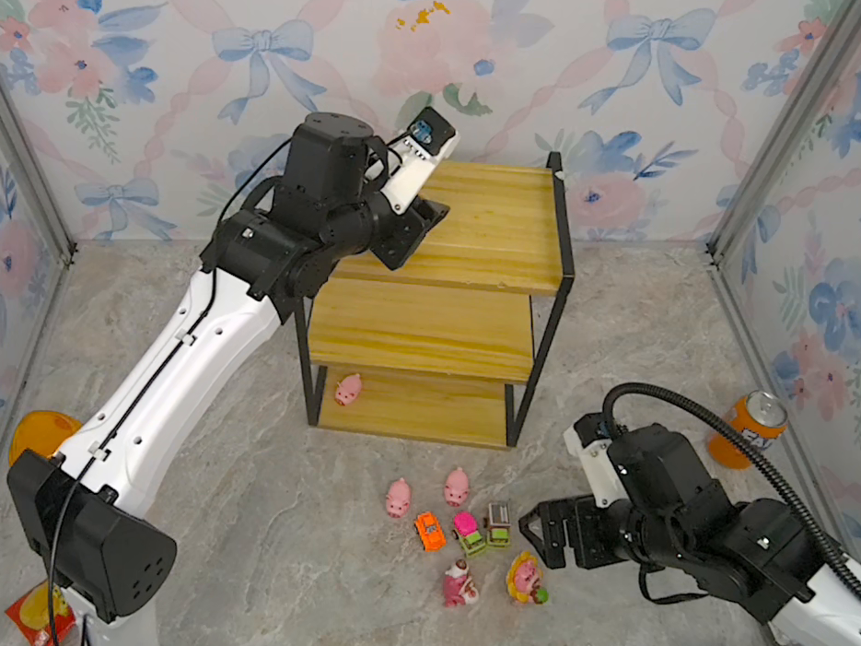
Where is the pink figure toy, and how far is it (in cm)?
(459, 590), 81.7 cm
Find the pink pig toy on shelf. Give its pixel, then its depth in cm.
(345, 393), 99.7 cm
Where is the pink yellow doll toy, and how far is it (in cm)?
(525, 579), 81.7 cm
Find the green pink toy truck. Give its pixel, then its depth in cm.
(464, 524), 87.8 cm
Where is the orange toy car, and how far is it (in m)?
(431, 536), 0.877 m
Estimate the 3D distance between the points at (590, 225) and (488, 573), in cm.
65.6
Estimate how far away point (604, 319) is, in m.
1.126
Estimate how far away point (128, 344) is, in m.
1.097
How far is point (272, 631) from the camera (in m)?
0.828
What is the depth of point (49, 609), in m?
0.428
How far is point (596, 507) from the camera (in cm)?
67.9
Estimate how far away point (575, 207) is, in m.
1.200
